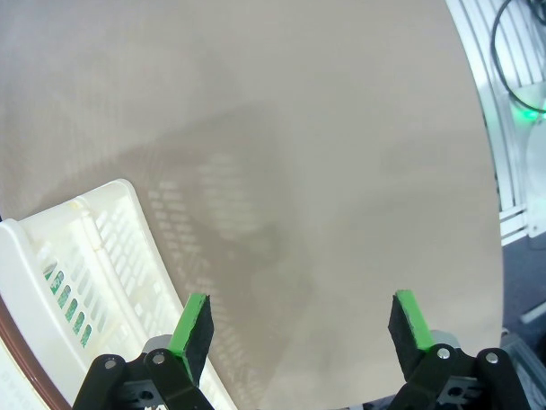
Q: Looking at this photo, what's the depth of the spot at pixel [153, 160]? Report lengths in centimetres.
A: 30.5 cm
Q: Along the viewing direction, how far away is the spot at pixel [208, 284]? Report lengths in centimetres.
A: 33.3 cm
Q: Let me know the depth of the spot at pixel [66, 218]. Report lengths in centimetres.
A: 20.7 cm
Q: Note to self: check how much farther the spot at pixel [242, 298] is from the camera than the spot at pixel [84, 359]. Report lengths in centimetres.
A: 15.9 cm
